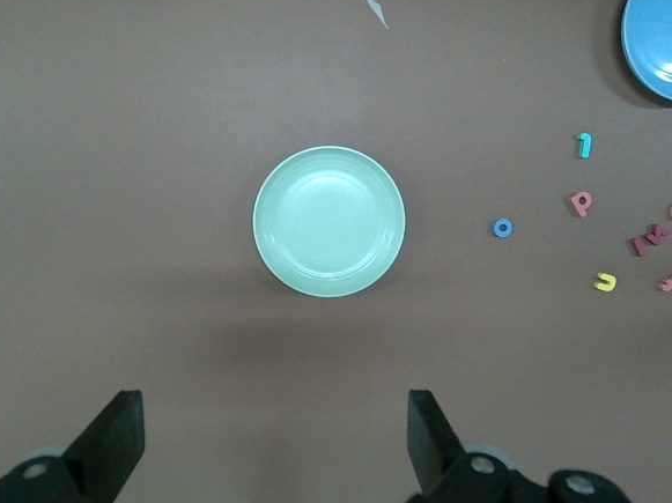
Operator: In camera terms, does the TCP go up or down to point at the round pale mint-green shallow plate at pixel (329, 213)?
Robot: Up
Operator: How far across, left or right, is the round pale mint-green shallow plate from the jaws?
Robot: 41 mm right
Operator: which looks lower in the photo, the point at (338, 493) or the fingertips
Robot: The point at (338, 493)
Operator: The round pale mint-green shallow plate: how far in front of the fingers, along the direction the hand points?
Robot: 443 mm
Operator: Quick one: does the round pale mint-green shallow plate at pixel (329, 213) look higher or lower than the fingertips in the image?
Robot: Higher
